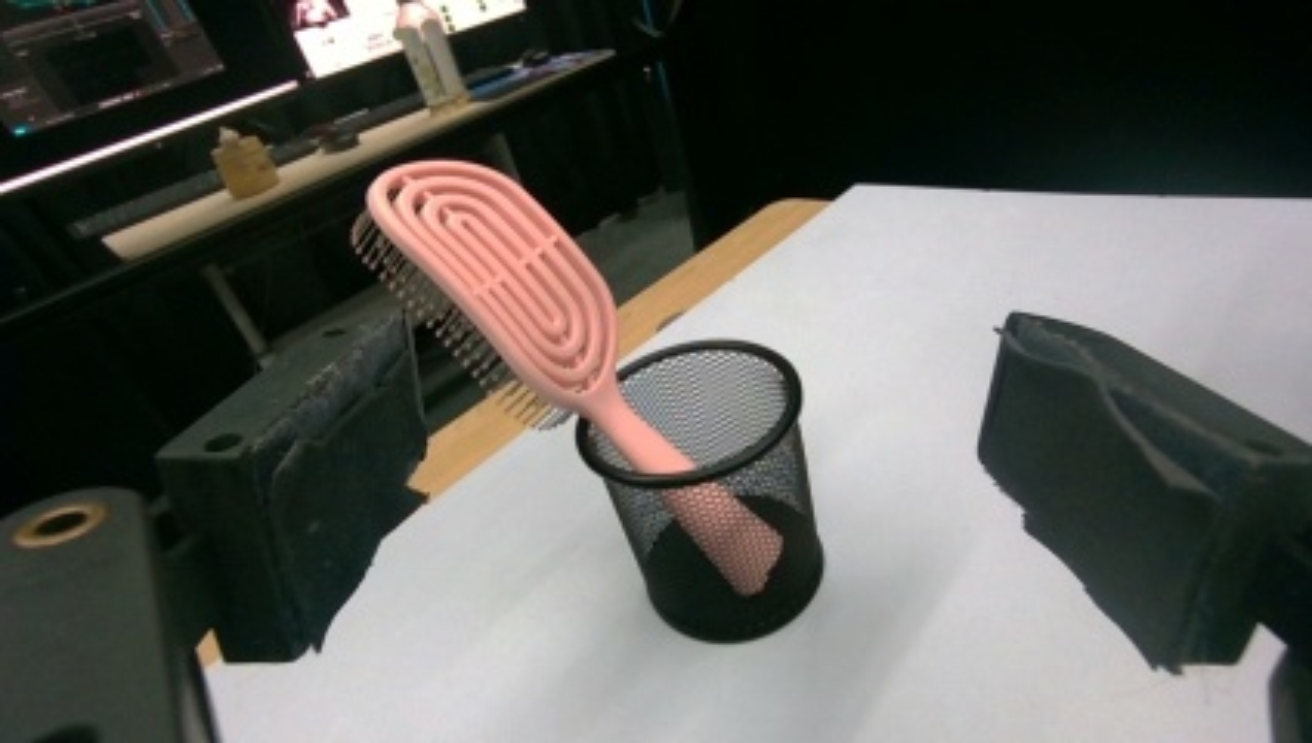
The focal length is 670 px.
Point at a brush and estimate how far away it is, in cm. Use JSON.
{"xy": [493, 280], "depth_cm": 24.8}
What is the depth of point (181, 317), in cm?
138.2
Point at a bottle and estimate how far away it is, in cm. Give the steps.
Position in the image: (249, 171)
Edge pixels: (217, 170), (265, 149)
Span in the image = sqrt((265 - 217)^2 + (170 - 149)^2) = 52 px
True span ≈ 8.1 cm
Depth = focal length * true span / span in the image = 670 * 8.1 / 52 = 104.4 cm
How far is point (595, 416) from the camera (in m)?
0.267
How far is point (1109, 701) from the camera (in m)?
0.228
